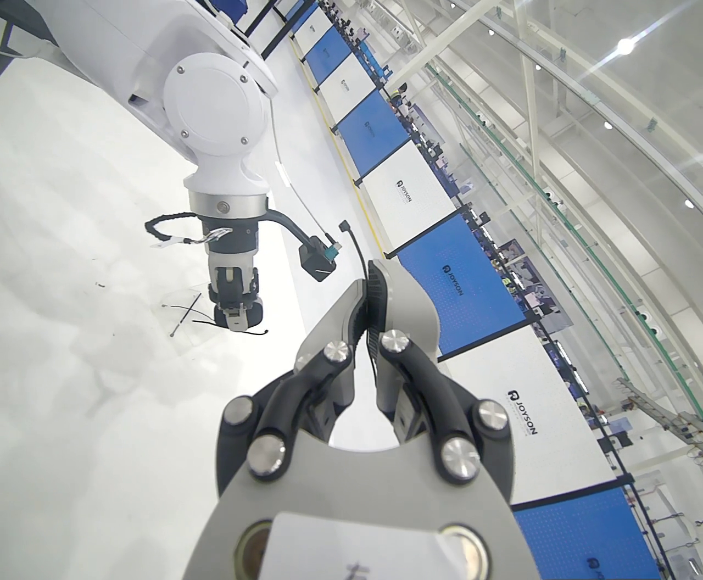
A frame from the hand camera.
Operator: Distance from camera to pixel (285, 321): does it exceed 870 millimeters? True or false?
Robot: False.
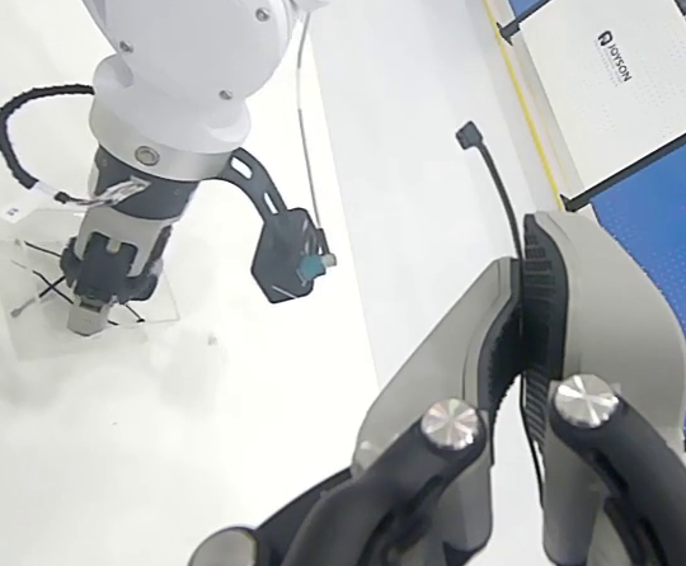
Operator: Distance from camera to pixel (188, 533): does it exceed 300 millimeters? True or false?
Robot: True.
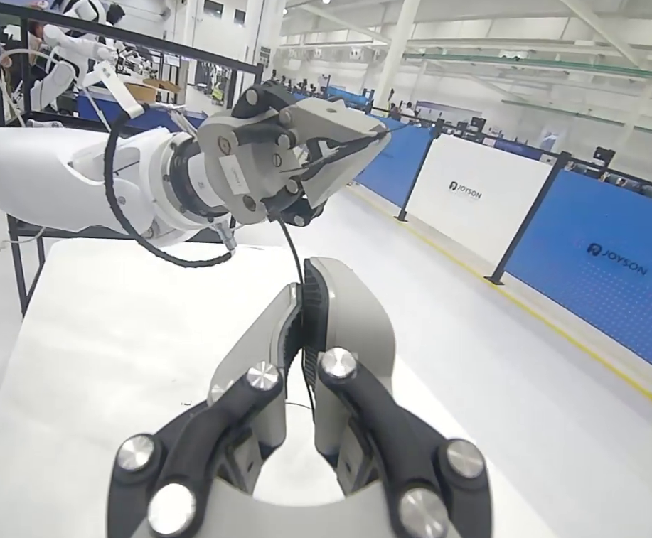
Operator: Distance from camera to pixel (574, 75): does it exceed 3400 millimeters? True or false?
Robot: True.
